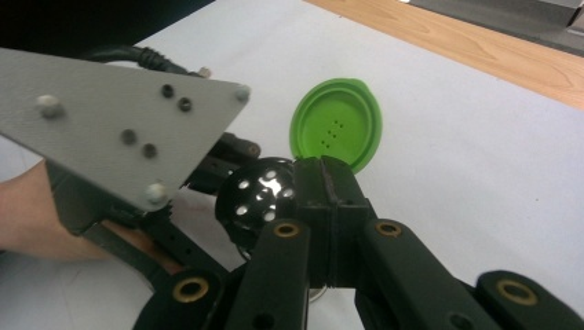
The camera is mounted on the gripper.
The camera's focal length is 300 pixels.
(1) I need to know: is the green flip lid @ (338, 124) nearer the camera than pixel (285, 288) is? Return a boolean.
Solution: false
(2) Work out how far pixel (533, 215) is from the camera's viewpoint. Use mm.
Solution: Somewhere near 198 millimeters.
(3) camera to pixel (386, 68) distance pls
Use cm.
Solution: 30.5 centimeters, roughly.
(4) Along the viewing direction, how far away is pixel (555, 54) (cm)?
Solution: That's 31.0 centimeters.
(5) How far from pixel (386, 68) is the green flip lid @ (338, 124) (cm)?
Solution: approx 22.9 centimeters
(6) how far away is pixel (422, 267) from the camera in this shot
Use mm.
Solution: It's roughly 58 millimeters from the lens.
